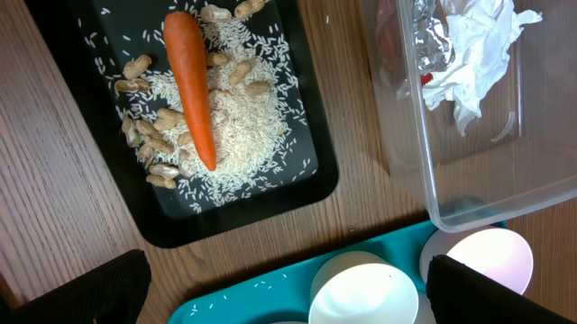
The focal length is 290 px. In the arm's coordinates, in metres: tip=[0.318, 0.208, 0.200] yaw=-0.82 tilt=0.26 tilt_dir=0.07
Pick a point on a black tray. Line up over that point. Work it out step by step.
Black tray: pixel (171, 226)
Where the gripper would land: (255, 146)
Offset right in the picture ~ -0.084 m
Offset up in the picture ~ -0.079 m
Picture right, in the arm's axes = (cos(yaw), sin(yaw)) = (cos(-0.82), sin(-0.82)) = (0.682, -0.731)
Picture up, in the arm's axes = (-sin(yaw), cos(yaw)) = (0.731, 0.682)
Move = offset right * picture right + offset up * picture up = -0.084 * (0.682, -0.731) + (-0.079) * (0.731, 0.682) = (-0.115, 0.008) m
Goal = tip + move = (0.318, 0.208) + (-0.115, 0.008) = (0.203, 0.216) m
Length of the move = sqrt((-0.115)**2 + 0.008**2) = 0.115 m
Lined up to begin with (within 0.02 m)? 0.115 >= 0.02, so no
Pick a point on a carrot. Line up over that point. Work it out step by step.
Carrot: pixel (183, 35)
Where the gripper would land: (255, 146)
Offset right in the picture ~ -0.056 m
Offset up in the picture ~ 0.094 m
Picture right, in the arm's axes = (cos(yaw), sin(yaw)) = (cos(-0.82), sin(-0.82)) = (0.682, -0.731)
Picture up, in the arm's axes = (-sin(yaw), cos(yaw)) = (0.731, 0.682)
Move = offset right * picture right + offset up * picture up = -0.056 * (0.682, -0.731) + 0.094 * (0.731, 0.682) = (0.031, 0.105) m
Goal = tip + move = (0.318, 0.208) + (0.031, 0.105) = (0.349, 0.313) m
Length of the move = sqrt(0.031**2 + 0.105**2) = 0.109 m
Lined up to begin with (within 0.02 m)? 0.109 >= 0.02, so no
